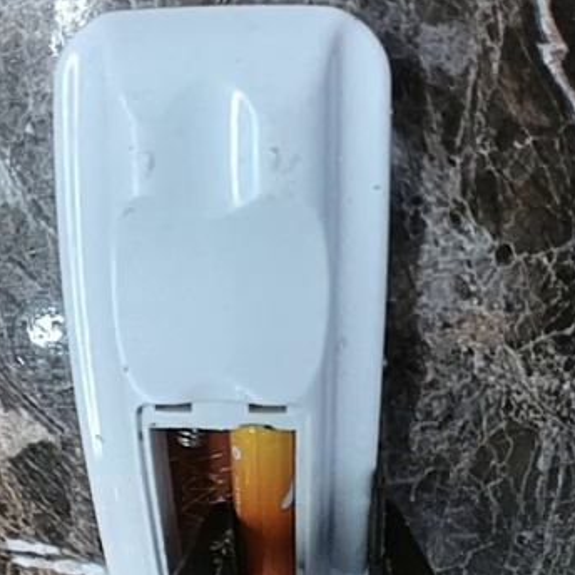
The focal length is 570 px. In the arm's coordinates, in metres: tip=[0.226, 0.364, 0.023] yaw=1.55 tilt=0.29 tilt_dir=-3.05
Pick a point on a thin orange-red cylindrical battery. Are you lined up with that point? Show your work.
Thin orange-red cylindrical battery: at (261, 452)
Going straight down, the gripper lands at: (302, 525)
Gap right in the image: about -0.005 m
Gap up in the image: about 0.022 m
Image right, in the arm's axes = (cos(yaw), sin(yaw)) = (cos(1.55), sin(1.55)) = (0.021, 1.000)
Image up, in the arm's axes = (-sin(yaw), cos(yaw)) = (-1.000, 0.021)
Move = gap right * image right + gap up * image up = -0.005 * (0.021, 1.000) + 0.022 * (-1.000, 0.021) = (-0.022, -0.005) m
New position = tip + move = (0.226, 0.364) + (-0.022, -0.005) = (0.204, 0.359) m
Distance to move = sqrt((-0.022)^2 + (-0.005)^2) = 0.023 m
Lined up (within 0.02 m)? 0.023 >= 0.02, so no
